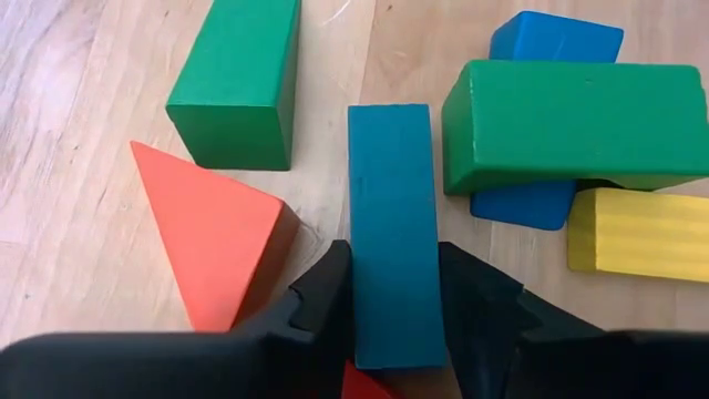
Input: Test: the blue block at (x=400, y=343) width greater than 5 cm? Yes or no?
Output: No.
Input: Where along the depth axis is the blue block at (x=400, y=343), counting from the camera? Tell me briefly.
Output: Maybe 9.0 cm.
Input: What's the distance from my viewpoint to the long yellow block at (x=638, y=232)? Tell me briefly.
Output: Approximately 9.5 cm.
